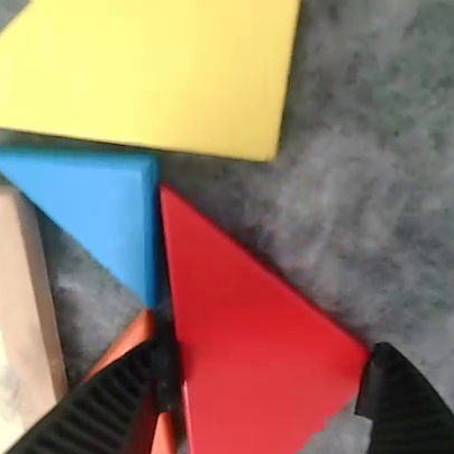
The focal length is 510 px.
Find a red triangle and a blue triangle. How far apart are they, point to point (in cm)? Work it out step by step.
Red triangle: at (243, 326), depth: about 10.9 cm
Blue triangle: at (97, 202), depth: about 10.2 cm
Difference across the image: about 3.9 cm
Depth difference = 10.9 - 10.2 = 0.7 cm
Total distance = sqrt(difference across the image^2 + depth difference^2) = sqrt(3.9^2 + 0.7^2) = 4.0 cm
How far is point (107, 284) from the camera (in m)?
0.118
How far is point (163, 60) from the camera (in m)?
0.091
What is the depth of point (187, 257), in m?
0.102
